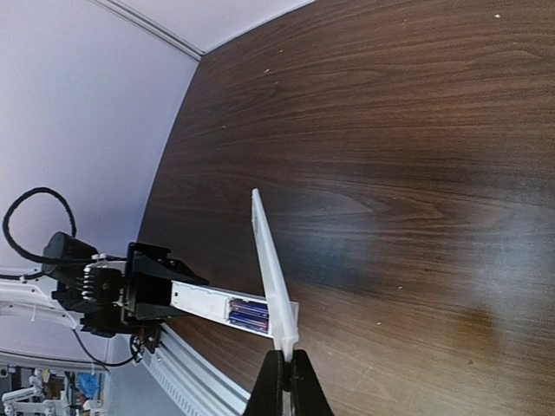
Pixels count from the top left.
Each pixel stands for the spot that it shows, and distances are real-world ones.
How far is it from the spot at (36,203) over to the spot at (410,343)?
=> Around 79.1 cm, point to point.
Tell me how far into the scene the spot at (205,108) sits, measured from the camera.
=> Around 65.1 cm.
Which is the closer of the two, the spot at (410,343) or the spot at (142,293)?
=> I'd say the spot at (410,343).
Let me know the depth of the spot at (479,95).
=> It's roughly 25.4 cm from the lens.
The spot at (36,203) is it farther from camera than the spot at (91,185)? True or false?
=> False.
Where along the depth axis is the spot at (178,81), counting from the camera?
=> About 81.1 cm.
